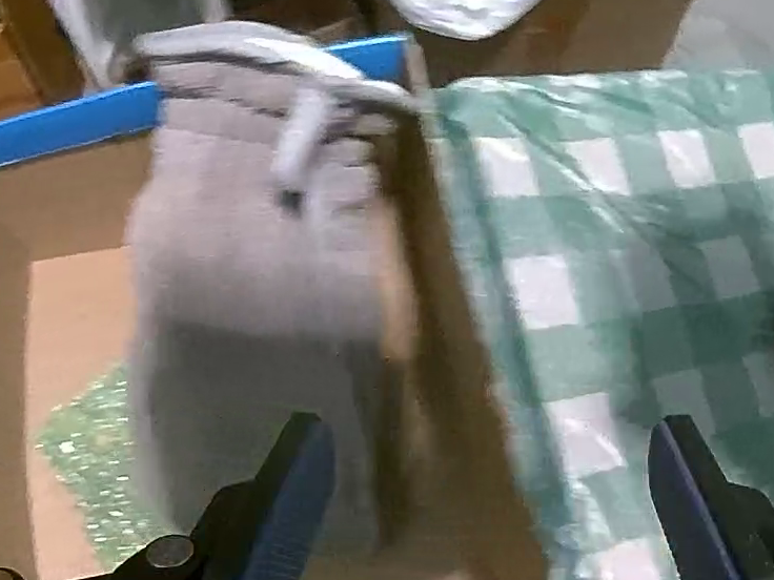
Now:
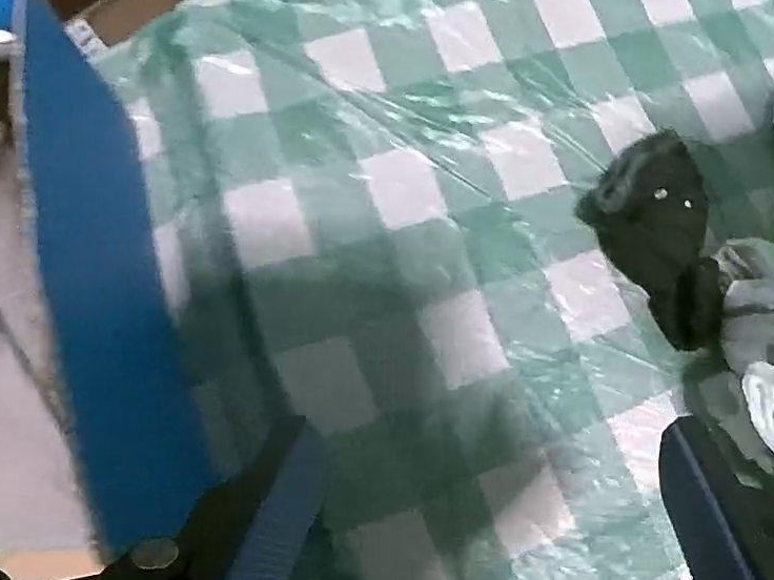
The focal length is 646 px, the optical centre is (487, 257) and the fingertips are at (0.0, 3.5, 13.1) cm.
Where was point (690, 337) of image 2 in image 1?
out of view
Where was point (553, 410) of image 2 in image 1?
[748, 470]
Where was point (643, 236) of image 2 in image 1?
out of view
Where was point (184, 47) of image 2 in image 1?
[464, 126]
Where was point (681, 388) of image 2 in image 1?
out of view
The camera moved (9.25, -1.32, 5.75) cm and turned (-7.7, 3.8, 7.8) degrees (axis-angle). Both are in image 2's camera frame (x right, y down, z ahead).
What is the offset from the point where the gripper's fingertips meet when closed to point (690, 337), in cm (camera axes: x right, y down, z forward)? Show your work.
Same point in image 1: out of view, so can't triangulate
Depth by eye ~ 25.9 cm
Right of the camera ~ 8.4 cm
Down from the camera ~ 3.3 cm
Offset = (right, down, depth) - fingertips = (8.4, 3.3, 25.9) - (0.0, 3.5, 13.1) = (8.4, -0.2, 12.8) cm
Would the fingertips close on that exact spot? no
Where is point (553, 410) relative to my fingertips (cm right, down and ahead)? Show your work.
Same point in image 1: (748, 470)
Lens distortion: too large to triangulate
Depth by eye ~ 25.1 cm
Right of the camera ~ 2.6 cm
Down from the camera ~ 6.1 cm
Offset = (right, down, depth) - fingertips = (2.6, 6.1, 25.1) - (0.0, 3.5, 13.1) = (2.6, 2.6, 12.0) cm
Would the fingertips close on that exact spot? no
